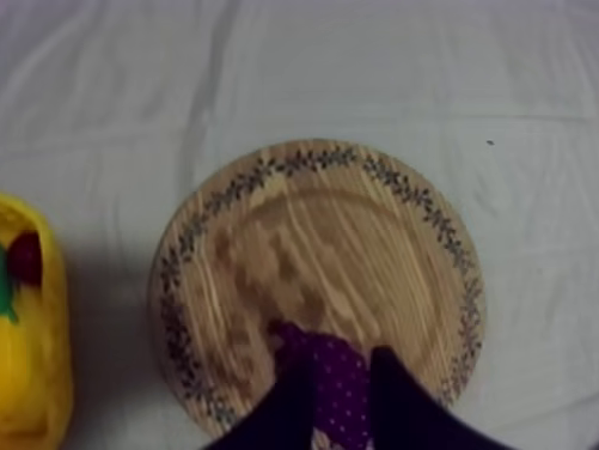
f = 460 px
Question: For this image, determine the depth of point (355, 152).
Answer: 19.1 inches

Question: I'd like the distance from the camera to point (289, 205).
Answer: 18.3 inches

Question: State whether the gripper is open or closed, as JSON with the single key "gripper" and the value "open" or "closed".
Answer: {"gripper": "open"}

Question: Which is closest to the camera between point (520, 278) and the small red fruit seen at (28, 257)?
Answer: the small red fruit seen at (28, 257)

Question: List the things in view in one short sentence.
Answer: A round wooden plate with a leafy border, a purple object with pale dots, a yellow container with red, green and yellow items in it, a white cloth and dark gripper fingers are in view.

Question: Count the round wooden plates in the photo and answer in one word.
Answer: One

